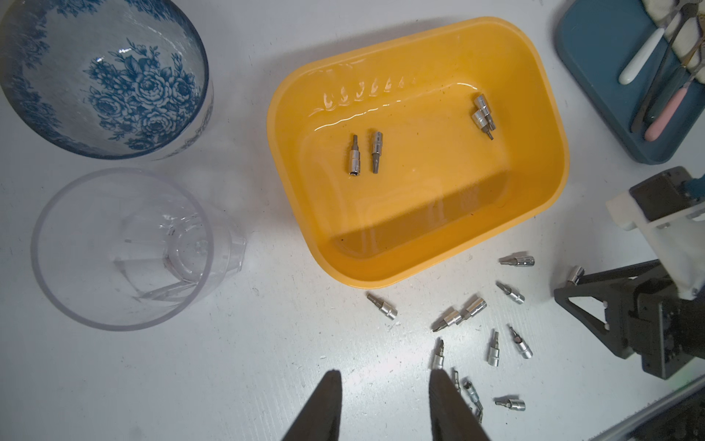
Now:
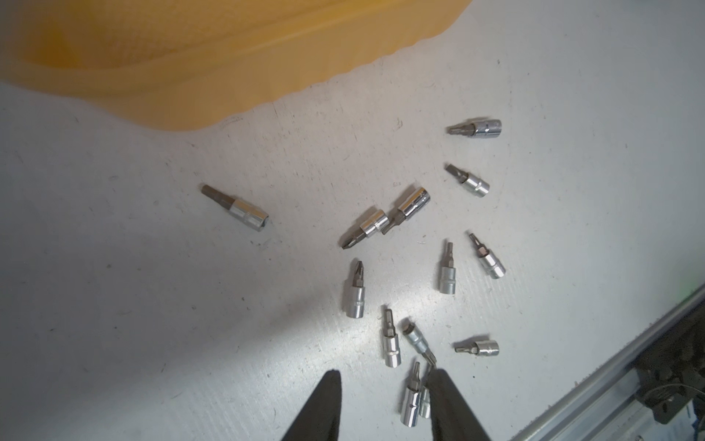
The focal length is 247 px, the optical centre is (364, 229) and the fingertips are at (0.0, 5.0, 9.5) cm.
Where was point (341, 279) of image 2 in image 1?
[429, 349]
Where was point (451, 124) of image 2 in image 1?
[501, 256]
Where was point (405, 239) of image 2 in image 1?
[469, 327]
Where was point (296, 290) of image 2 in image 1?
[404, 353]
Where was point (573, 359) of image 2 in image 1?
[582, 423]
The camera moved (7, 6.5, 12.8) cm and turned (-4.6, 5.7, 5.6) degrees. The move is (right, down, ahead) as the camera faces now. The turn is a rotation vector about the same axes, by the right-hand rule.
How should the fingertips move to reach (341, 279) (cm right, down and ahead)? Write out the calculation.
Same point in image 1: (429, 349)
Lens distortion: small
Without the rotation = (429, 349) rotated by (4.6, -5.7, -5.6) degrees = (411, 318)
Parallax in x = 411 - 341 = 70 px
Pixels from centre = 411 - 364 = 47 px
Depth = (focal length · move right - pixels from centre · move ahead) / parallax = (247 · 7 - 47 · 12.8) / 70 = (1729 - 601.6) / 70 = 1127.4 / 70 = 16.1 cm
Right of the camera ≈ -1.5 cm
Down from the camera ≈ 3.1 cm
Offset = (right, down, depth) - fingertips = (-1.5, 3.1, 16.1) - (0.0, 5.0, 9.5) = (-1.5, -1.9, 6.6) cm
If I closed now, would that point be between the fingertips? no
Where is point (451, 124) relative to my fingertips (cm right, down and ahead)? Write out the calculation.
Same point in image 1: (501, 256)
Lens distortion: small, but non-square pixels can throw off triangulation
Depth by eye ≈ 18.4 cm
Right of the camera ≈ 6.5 cm
Down from the camera ≈ -7.3 cm
Offset = (right, down, depth) - fingertips = (6.5, -7.3, 18.4) - (0.0, 5.0, 9.5) = (6.5, -12.3, 8.9) cm
If I closed now, would that point be between the fingertips? no
